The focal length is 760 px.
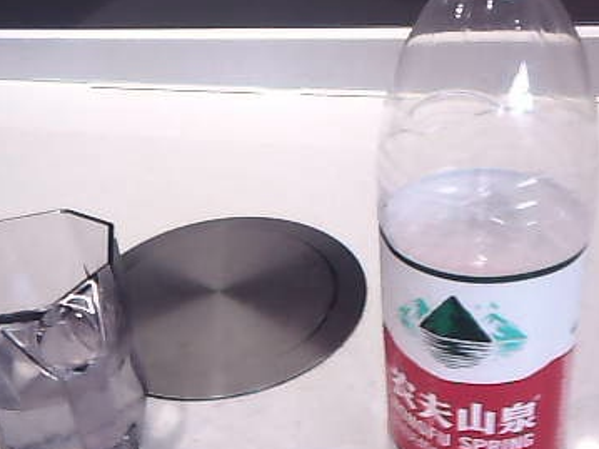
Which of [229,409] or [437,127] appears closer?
[437,127]

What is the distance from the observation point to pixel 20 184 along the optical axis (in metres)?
0.60

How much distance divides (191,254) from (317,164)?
5.53 inches

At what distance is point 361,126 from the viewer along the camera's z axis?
0.63 metres

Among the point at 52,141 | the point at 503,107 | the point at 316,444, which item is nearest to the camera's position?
the point at 503,107

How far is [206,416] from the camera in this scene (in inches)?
14.33

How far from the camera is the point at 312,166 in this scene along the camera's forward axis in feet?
1.89

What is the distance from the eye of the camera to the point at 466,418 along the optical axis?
0.25 metres

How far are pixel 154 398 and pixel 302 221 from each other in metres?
0.18

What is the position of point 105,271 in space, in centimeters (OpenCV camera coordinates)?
(-7.5, 1.8, 28.9)

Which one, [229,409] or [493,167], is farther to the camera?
[229,409]

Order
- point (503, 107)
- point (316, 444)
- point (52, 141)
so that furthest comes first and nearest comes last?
point (52, 141) → point (316, 444) → point (503, 107)

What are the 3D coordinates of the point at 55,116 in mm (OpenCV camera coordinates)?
(-238, -106, 723)

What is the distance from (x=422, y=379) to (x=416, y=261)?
4.5 cm

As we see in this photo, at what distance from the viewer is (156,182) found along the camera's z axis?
580 mm

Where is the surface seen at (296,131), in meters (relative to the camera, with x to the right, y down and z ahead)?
(-0.003, -0.078, 0.635)

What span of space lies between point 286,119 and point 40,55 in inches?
12.39

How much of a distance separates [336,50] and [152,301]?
32.9 cm

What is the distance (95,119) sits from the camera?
27.81 inches

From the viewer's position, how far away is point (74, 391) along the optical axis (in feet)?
0.92

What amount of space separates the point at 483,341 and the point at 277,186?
337 mm

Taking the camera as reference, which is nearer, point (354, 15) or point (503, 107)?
point (503, 107)

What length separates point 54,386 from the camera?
0.28 metres
